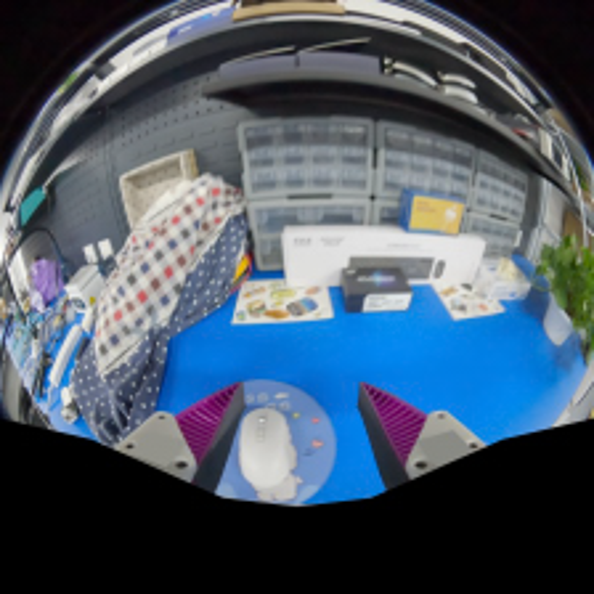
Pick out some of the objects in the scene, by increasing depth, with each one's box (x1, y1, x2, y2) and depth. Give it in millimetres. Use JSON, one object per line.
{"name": "white computer mouse", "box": [239, 408, 300, 501], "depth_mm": 246}
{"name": "checkered cloth bag", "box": [95, 175, 244, 377], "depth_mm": 366}
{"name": "clear plastic container", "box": [374, 122, 475, 202], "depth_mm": 400}
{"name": "yellow and blue box", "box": [400, 188, 464, 236], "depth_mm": 416}
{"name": "clear plastic container", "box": [239, 117, 374, 199], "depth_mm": 417}
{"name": "small black box", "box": [342, 268, 411, 313], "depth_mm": 451}
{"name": "sticker sheet", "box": [435, 284, 504, 321], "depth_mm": 468}
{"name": "clear plastic container", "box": [371, 202, 400, 225], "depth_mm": 489}
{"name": "long white box", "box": [281, 225, 485, 286], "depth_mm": 497}
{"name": "clear plastic container", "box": [249, 199, 371, 236], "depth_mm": 508}
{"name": "sticker sheet", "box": [233, 281, 334, 324], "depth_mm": 521}
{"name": "clear plastic container", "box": [255, 236, 284, 270], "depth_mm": 572}

